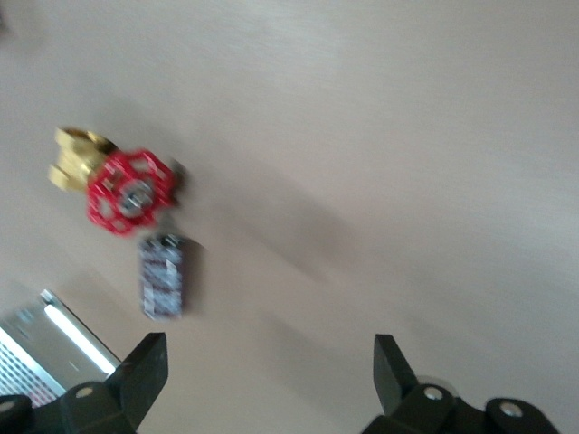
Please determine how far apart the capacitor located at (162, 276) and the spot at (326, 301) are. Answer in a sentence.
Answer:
A straight line from the capacitor located at (162, 276) to the spot at (326, 301) would be 3.9 inches long.
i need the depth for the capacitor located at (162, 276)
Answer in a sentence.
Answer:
The estimated depth of the capacitor located at (162, 276) from the camera is 8.2 inches.
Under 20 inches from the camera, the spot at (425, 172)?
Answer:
Yes
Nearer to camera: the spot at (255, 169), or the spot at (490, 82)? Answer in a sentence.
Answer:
Between the spot at (255, 169) and the spot at (490, 82), the one that comes first in depth is the spot at (490, 82).
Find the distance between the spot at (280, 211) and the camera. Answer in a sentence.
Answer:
The camera is separated from the spot at (280, 211) by 8.2 inches.
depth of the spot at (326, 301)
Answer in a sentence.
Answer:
The distance between the lens and the spot at (326, 301) is 8.5 inches.
